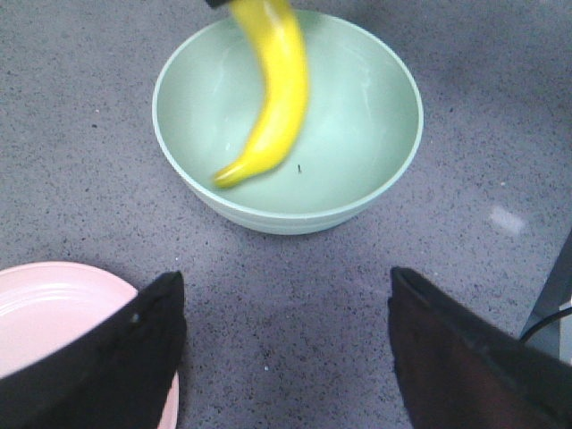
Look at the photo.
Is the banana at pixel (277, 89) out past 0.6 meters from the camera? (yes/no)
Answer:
no
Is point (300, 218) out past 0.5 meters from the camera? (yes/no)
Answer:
no
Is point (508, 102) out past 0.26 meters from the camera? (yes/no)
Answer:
yes
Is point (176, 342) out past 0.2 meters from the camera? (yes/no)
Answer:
no
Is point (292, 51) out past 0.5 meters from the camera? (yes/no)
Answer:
no
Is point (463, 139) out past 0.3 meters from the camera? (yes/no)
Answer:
yes
